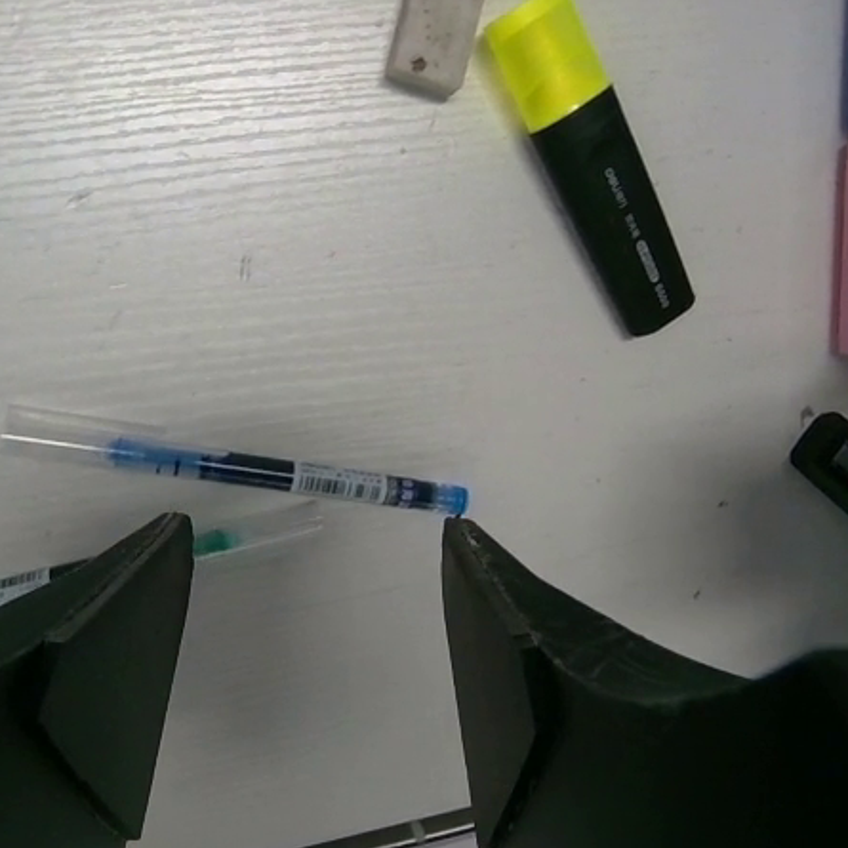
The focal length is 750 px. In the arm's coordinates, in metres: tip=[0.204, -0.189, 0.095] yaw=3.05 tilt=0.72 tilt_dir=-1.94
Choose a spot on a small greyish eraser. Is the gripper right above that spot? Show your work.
Small greyish eraser: pixel (437, 23)
Where the gripper would land: (260, 452)
Error right in the picture ≈ 0.049 m
Error up in the picture ≈ 0.119 m
Picture right, in the arm's axes = (cos(yaw), sin(yaw)) = (cos(3.05), sin(3.05)) = (-0.996, 0.091)
Picture up, in the arm's axes = (-sin(yaw), cos(yaw)) = (-0.091, -0.996)
Move = error right · picture right + error up · picture up = 0.049 · (-0.996, 0.091) + 0.119 · (-0.091, -0.996) = (-0.060, -0.114) m
Goal = tip + move = (0.204, -0.189) + (-0.060, -0.114) = (0.144, -0.303) m
Distance to move = √((-0.060)² + (-0.114)²) = 0.129 m
Lined up (within 0.02 m)? 0.129 ≥ 0.02, so no
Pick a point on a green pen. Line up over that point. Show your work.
Green pen: pixel (275, 526)
Where the gripper would land: (260, 452)
Error right in the picture ≈ 0.005 m
Error up in the picture ≈ -0.026 m
Picture right, in the arm's axes = (cos(yaw), sin(yaw)) = (cos(3.05), sin(3.05)) = (-0.996, 0.091)
Picture up, in the arm's axes = (-sin(yaw), cos(yaw)) = (-0.091, -0.996)
Move = error right · picture right + error up · picture up = 0.005 · (-0.996, 0.091) + (-0.026) · (-0.091, -0.996) = (-0.003, 0.026) m
Goal = tip + move = (0.204, -0.189) + (-0.003, 0.026) = (0.201, -0.163) m
Distance to move = √((-0.003)² + 0.026²) = 0.026 m
Lined up before the move (within 0.02 m)? 0.026 ≥ 0.02, so no
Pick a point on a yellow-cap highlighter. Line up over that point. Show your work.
Yellow-cap highlighter: pixel (555, 79)
Where the gripper would land: (260, 452)
Error right in the picture ≈ 0.083 m
Error up in the picture ≈ 0.106 m
Picture right, in the arm's axes = (cos(yaw), sin(yaw)) = (cos(3.05), sin(3.05)) = (-0.996, 0.091)
Picture up, in the arm's axes = (-sin(yaw), cos(yaw)) = (-0.091, -0.996)
Move = error right · picture right + error up · picture up = 0.083 · (-0.996, 0.091) + 0.106 · (-0.091, -0.996) = (-0.092, -0.098) m
Goal = tip + move = (0.204, -0.189) + (-0.092, -0.098) = (0.112, -0.287) m
Distance to move = √((-0.092)² + (-0.098)²) = 0.134 m
Lined up before the move (within 0.02 m)? 0.134 ≥ 0.02, so no
